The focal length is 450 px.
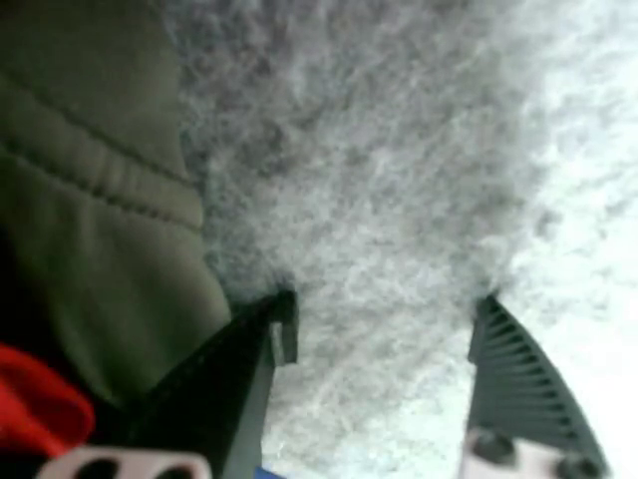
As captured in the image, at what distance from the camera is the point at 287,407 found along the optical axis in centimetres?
15.0

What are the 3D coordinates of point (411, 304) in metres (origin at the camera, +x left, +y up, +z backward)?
(-0.026, -0.018, -0.126)

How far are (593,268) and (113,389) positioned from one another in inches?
5.37

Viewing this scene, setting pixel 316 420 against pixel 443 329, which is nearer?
pixel 443 329

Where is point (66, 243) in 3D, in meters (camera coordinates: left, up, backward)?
(0.061, -0.001, -0.109)

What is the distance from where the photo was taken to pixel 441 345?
0.134m

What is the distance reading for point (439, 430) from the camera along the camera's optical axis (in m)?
0.159

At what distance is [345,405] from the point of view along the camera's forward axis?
14.9cm

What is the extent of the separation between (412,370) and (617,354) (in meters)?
0.062

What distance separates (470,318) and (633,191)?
0.051m

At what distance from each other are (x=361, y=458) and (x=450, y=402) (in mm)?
43

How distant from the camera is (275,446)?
0.163 metres

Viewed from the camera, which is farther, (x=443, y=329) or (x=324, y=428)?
(x=324, y=428)

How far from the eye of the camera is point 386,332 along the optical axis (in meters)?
0.131

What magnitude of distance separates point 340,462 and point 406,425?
0.106ft

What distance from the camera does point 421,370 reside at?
5.50 inches

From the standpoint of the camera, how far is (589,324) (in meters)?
0.130

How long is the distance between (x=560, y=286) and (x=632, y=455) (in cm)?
9.9

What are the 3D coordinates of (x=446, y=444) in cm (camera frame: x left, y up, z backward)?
(-4.6, -7.4, -16.4)

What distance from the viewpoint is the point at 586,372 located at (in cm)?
14.2
